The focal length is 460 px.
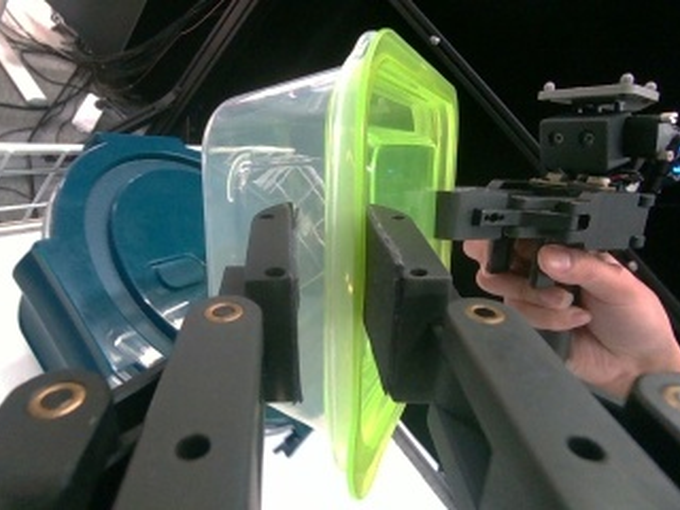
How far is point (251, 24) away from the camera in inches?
54.14

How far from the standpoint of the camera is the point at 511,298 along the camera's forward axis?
11.79 inches

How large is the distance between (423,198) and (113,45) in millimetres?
1673

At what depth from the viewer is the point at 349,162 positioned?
0.101 metres

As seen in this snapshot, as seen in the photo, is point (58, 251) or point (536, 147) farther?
point (536, 147)

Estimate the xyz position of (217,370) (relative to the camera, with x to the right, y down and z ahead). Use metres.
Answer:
(-0.017, 0.016, 0.061)

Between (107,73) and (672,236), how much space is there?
175.6 cm

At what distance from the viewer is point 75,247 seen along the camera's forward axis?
5.83 inches

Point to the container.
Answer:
(266,149)

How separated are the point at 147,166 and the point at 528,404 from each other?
0.190 m

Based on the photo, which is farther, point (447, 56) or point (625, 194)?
point (447, 56)

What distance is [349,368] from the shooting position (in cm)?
11.0

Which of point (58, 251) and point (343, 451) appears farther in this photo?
point (58, 251)

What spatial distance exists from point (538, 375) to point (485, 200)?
0.177m

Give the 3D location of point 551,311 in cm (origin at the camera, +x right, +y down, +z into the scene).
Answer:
(12.5, 3.4, 28.6)

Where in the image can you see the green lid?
(389, 137)

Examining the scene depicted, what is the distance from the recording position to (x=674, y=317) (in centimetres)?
108.6

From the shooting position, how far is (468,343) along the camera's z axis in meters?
0.072

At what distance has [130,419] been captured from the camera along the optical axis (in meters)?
0.066
